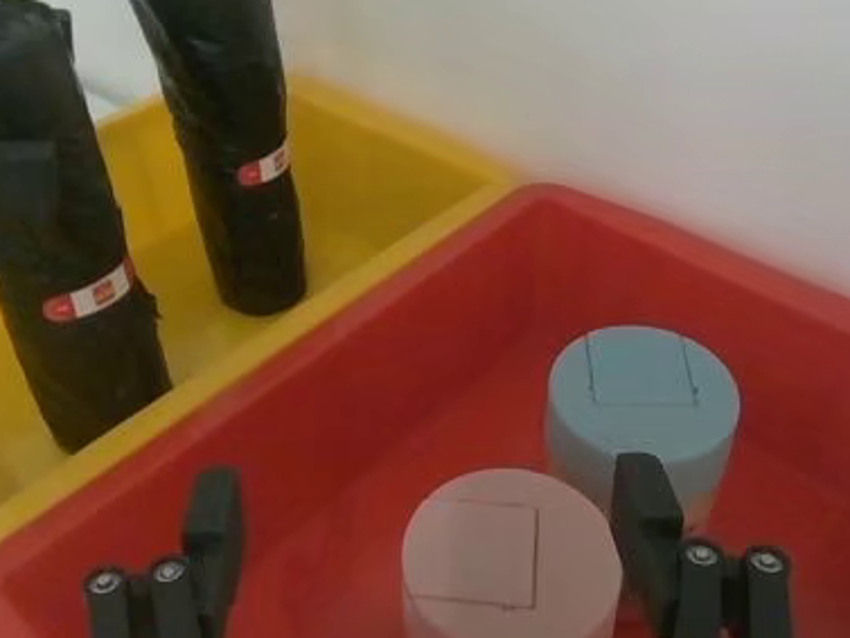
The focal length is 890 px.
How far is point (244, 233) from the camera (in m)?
0.36
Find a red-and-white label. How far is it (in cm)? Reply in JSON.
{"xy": [93, 294], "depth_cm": 28.4}
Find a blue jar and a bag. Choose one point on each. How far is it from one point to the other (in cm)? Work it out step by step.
Blue jar: pixel (641, 406), depth ~ 23.1 cm
Bag: pixel (52, 237), depth ~ 26.4 cm
Offset across the image ~ 17.2 cm
Depth offset = 26.4 - 23.1 = 3.3 cm
Distance = sqrt(offset across the image**2 + depth offset**2) = sqrt(17.2**2 + 3.3**2) = 17.5 cm
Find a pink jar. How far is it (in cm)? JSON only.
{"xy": [503, 569], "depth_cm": 19.5}
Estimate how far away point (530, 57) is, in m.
0.34
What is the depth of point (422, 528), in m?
0.21
